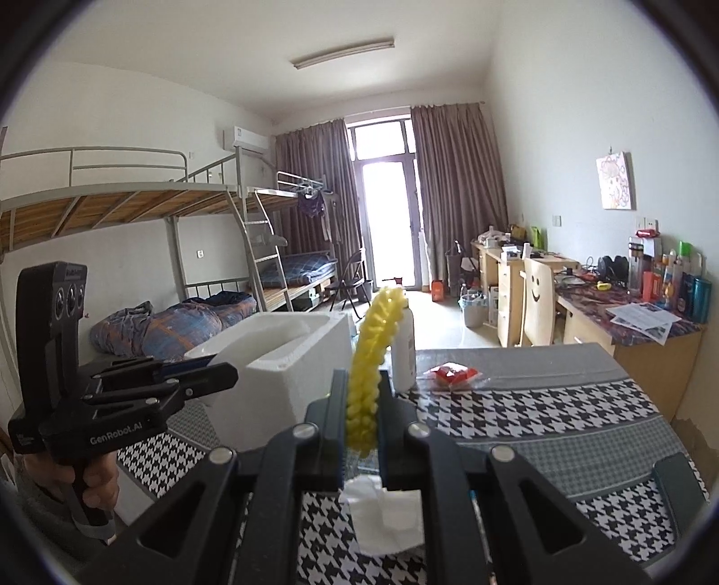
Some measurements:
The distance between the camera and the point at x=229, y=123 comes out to 9 feet.
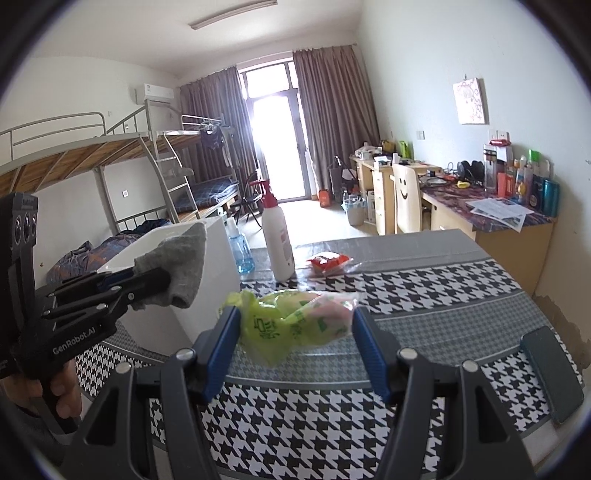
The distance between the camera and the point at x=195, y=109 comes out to 11 feet.
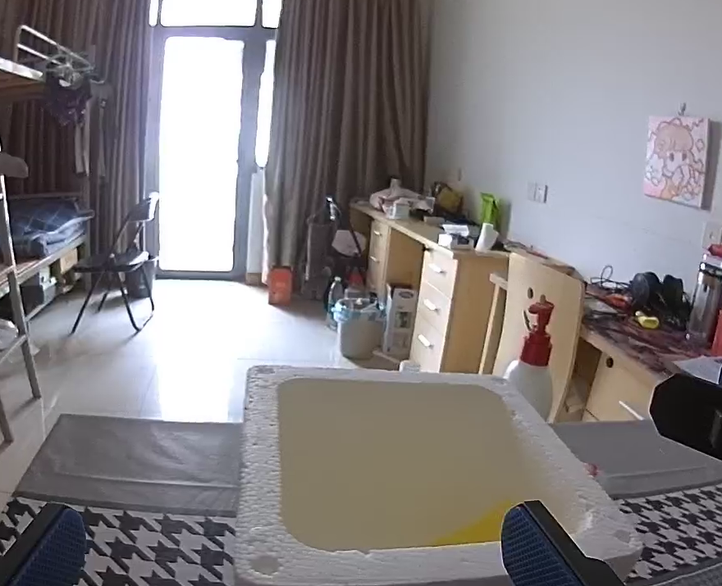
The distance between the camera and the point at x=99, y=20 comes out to 10 feet.
